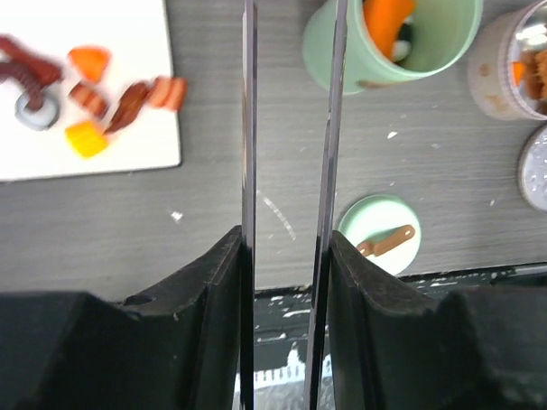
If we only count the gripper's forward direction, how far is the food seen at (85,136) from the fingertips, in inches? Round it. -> roughly 7 in
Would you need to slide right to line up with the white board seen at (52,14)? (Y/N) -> N
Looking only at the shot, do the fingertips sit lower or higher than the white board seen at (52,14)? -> lower
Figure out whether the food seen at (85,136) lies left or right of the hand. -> left
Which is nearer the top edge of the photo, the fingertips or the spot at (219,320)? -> the fingertips
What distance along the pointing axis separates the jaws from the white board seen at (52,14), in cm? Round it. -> roughly 26 cm
